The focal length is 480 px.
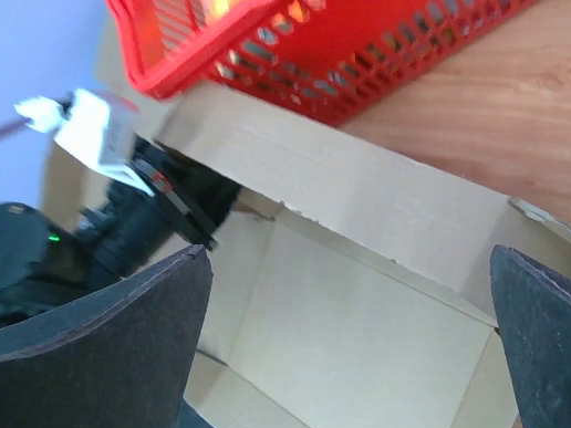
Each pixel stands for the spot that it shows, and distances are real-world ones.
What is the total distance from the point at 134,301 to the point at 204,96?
28.1cm

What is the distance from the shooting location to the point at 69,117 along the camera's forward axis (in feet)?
1.093

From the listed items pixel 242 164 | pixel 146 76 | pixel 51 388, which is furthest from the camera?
pixel 146 76

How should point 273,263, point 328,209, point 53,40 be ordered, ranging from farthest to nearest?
1. point 53,40
2. point 273,263
3. point 328,209

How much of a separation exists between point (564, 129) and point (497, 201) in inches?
8.65

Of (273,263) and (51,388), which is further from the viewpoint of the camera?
(273,263)

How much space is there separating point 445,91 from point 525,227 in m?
0.272

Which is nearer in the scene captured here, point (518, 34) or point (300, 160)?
point (300, 160)

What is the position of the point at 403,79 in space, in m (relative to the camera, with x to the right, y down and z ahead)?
(0.125, -0.143, 0.486)

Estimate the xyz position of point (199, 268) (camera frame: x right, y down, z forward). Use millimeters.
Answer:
(-25, 16, 147)

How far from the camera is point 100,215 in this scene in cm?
38.5

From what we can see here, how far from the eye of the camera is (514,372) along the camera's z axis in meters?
0.121

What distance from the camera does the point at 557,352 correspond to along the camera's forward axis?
0.094 meters

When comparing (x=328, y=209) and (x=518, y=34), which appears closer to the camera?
(x=328, y=209)

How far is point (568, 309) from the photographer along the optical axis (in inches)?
3.46

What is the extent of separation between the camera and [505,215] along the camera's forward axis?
0.799ft

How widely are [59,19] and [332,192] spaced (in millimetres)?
704

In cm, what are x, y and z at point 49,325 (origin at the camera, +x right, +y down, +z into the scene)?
(-4.2, 2.0, 9.3)

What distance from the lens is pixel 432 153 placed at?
1.554 ft

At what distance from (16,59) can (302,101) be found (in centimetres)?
53.0

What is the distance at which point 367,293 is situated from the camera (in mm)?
492

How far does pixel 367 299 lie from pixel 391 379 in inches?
3.24

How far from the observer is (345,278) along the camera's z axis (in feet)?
1.670
